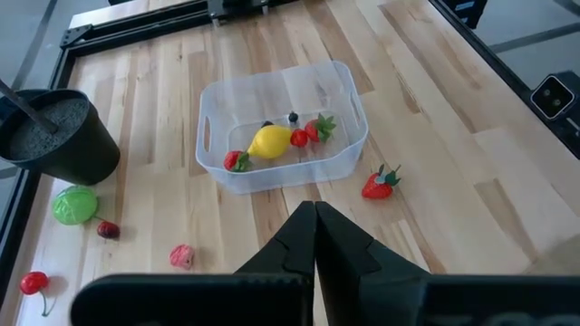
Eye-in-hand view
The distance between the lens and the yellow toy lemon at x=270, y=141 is 0.379 m.
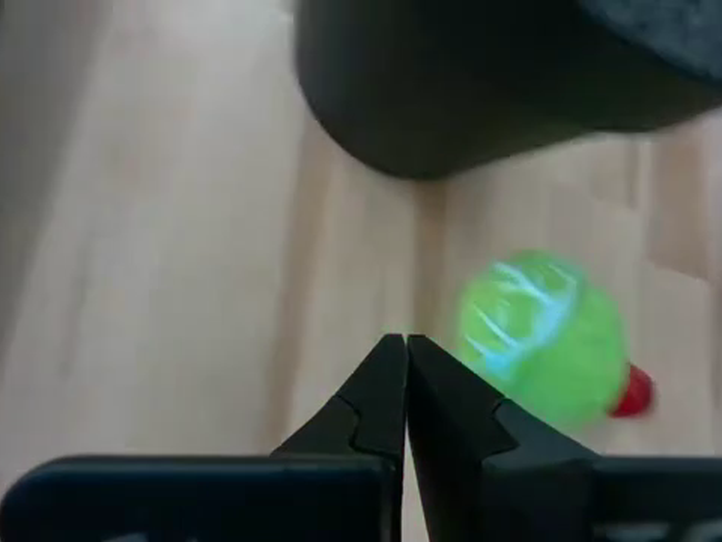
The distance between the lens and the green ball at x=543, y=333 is 0.146 m.
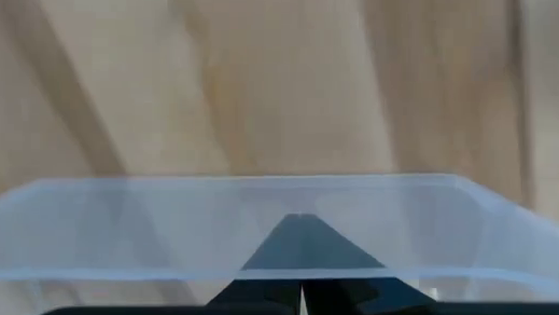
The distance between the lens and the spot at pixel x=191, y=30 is 0.102 m.
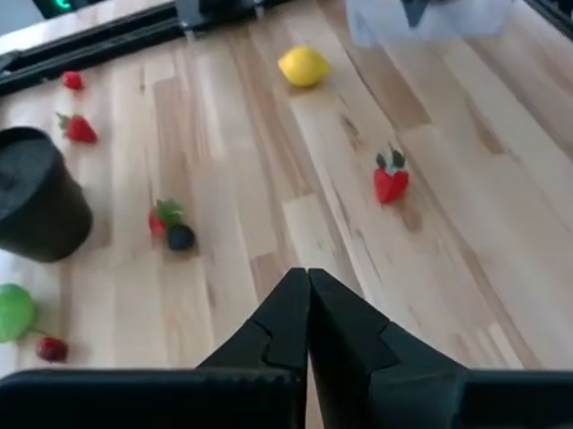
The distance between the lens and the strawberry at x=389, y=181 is 0.363 m.
